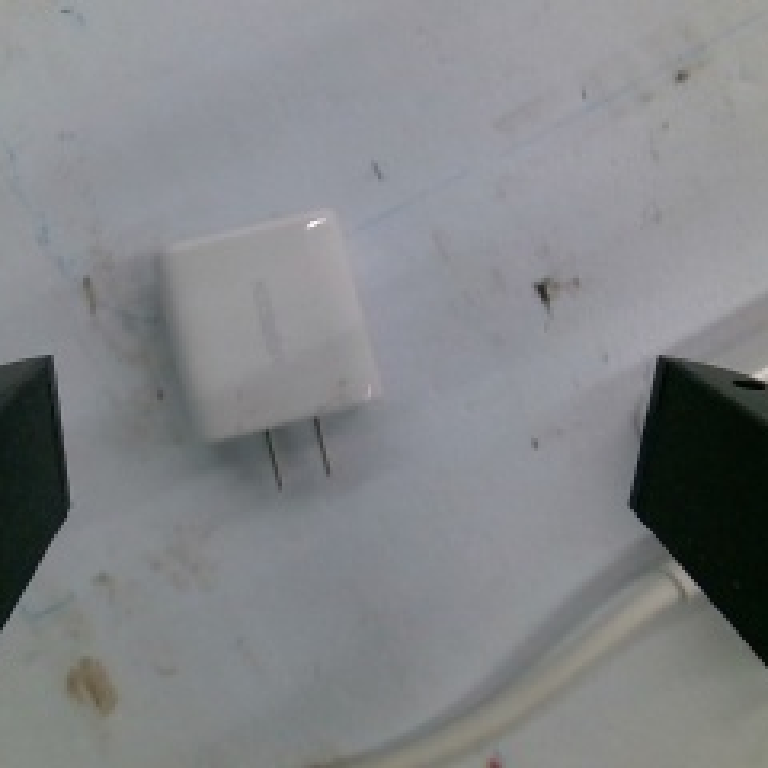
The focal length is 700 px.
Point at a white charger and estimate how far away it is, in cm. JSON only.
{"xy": [251, 324], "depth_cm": 17.9}
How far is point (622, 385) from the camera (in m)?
0.19
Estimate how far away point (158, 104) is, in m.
0.19
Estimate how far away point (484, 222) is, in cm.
19.4
